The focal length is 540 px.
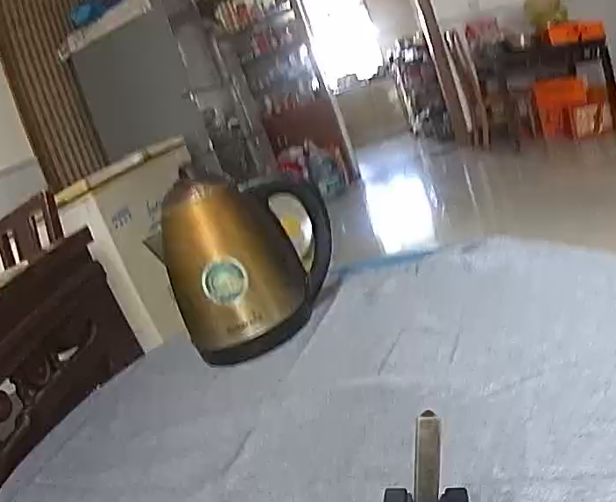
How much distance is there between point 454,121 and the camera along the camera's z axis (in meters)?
4.47

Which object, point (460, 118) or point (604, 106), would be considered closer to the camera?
point (604, 106)

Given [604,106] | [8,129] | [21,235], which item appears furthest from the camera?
[604,106]

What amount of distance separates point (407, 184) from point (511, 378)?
3.44m

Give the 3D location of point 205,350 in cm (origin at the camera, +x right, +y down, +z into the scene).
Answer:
(-12.7, 11.7, 64.4)

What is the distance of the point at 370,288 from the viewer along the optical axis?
0.68 metres

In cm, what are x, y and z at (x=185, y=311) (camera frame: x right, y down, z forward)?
(-15.0, 6.8, 64.1)

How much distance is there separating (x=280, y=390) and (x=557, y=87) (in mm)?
3904

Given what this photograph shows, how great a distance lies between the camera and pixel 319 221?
66.2 centimetres

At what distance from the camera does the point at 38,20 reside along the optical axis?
2.63 metres

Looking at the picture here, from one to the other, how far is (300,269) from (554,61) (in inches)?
146.17

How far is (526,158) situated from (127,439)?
344.7 centimetres

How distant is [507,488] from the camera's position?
0.974 ft

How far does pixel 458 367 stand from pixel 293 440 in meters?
0.16

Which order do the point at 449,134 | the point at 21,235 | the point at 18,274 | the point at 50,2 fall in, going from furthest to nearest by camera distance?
the point at 449,134
the point at 50,2
the point at 21,235
the point at 18,274

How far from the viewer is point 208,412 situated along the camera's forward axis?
0.55 metres

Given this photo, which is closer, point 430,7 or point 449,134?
point 430,7

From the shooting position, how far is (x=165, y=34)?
9.097 feet

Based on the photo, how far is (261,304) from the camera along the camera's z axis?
61.5 centimetres

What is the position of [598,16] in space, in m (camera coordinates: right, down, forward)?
(2.348, -2.190, 3.894)

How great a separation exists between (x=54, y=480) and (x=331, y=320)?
0.39 m

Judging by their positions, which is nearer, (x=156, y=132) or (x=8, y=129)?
(x=8, y=129)

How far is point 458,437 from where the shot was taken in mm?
364
